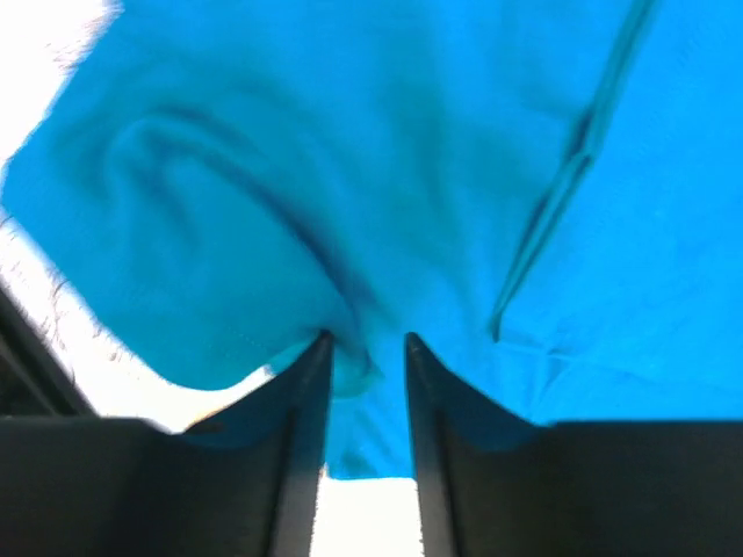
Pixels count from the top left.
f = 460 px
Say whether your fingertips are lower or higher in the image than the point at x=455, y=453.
Higher

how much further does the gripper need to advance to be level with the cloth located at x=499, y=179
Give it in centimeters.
4.5

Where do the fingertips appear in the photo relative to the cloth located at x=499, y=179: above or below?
Below

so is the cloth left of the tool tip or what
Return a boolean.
False

